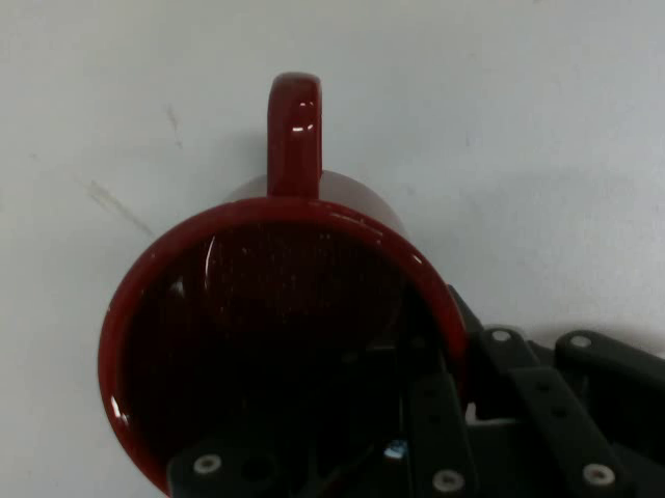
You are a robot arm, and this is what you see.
Which lies at the greater depth: the red mug near (280, 341) or the point at (178, 172)?
=> the point at (178, 172)
I want to know how far the point at (494, 32) is from the camera. Use mm.
=> 262 millimetres
Say the depth of the point at (583, 289). Use mm.
=> 254 millimetres
How far away does the point at (29, 224) sit from the point where this was shot in mm?
=> 296 millimetres
